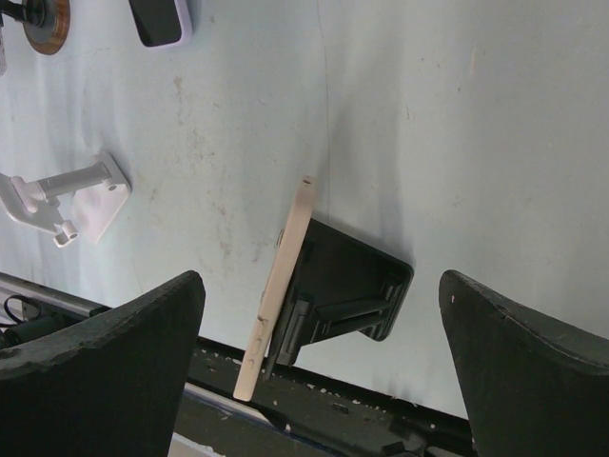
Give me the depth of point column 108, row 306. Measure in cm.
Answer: 53.3 cm from the camera.
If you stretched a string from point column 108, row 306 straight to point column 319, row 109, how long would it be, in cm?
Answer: About 38.2 cm, straight-line.
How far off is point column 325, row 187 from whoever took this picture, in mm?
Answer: Estimated at 346 mm.
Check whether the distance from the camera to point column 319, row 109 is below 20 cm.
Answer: No
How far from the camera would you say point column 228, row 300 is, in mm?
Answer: 423 mm or so.
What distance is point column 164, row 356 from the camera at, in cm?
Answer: Somewhere near 11.4 cm.
